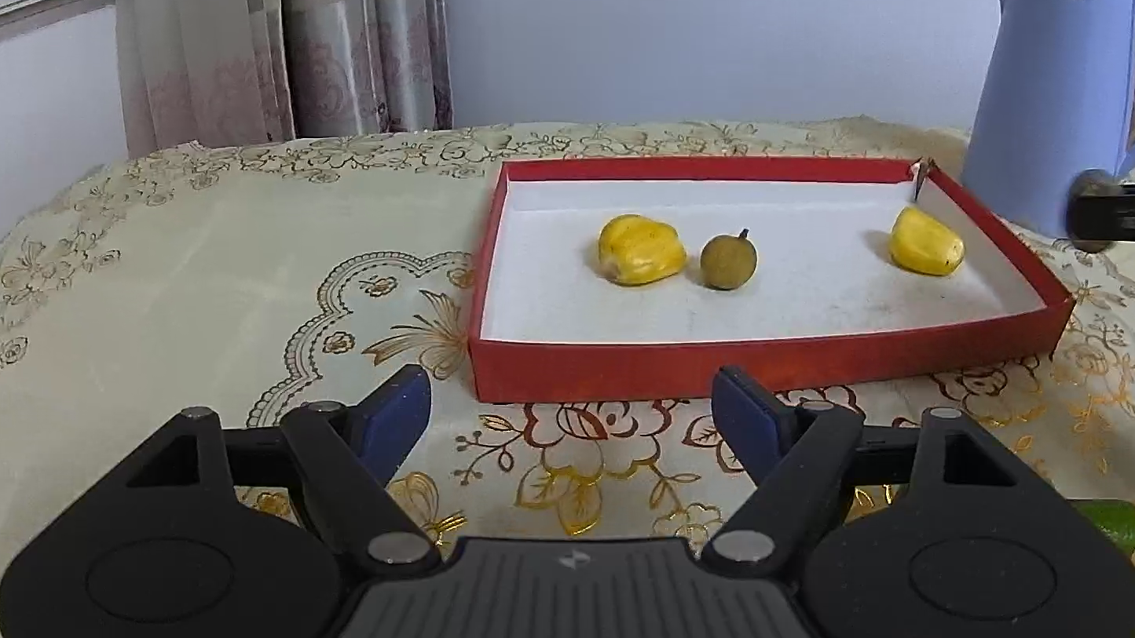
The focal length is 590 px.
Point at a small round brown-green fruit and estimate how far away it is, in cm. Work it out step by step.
Location: (727, 259)
Opposite edges: (701, 268), (756, 255)
Span in pixels = sqrt((756 - 701)**2 + (268 - 255)**2) = 57 px
Physical span ~ 3.0 cm
Distance from the camera = focal length * physical span / span in pixels = 590 * 3.0 / 57 = 31.1 cm
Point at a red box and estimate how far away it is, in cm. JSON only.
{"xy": [841, 213], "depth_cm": 38.1}
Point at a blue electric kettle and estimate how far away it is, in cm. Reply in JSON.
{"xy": [1055, 107], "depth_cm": 33.7}
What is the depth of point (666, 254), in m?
0.306
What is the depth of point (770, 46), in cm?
100.6
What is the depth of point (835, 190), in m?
0.391
